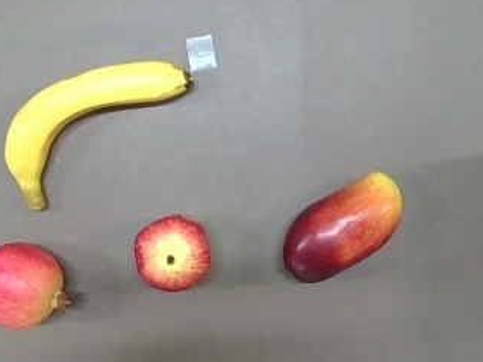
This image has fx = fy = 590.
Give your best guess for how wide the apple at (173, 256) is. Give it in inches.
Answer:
2.5 inches
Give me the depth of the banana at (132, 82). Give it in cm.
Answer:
50.8 centimetres
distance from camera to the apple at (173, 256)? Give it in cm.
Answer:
49.7 centimetres
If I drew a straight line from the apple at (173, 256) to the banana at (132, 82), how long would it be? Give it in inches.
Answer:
6.1 inches
